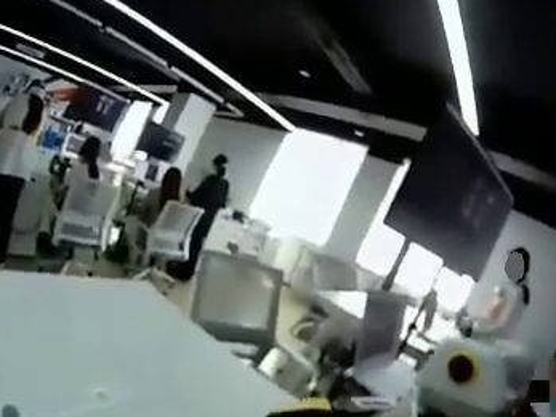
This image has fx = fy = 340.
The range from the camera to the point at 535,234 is 3.38 metres.
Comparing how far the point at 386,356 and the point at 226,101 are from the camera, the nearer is the point at 386,356.
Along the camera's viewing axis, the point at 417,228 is 0.79 metres out.
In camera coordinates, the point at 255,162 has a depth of 5.95 metres.
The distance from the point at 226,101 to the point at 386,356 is 5.75 metres.
